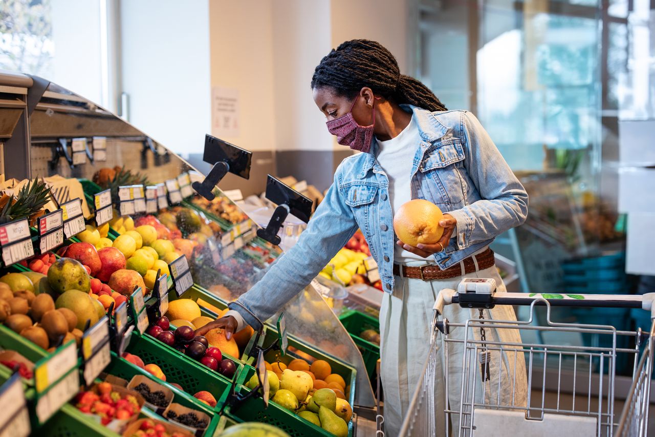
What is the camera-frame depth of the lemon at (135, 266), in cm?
204.5
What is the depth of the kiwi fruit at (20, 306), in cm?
133.4
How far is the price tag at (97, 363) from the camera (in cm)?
126.1
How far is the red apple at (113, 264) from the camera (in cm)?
192.7
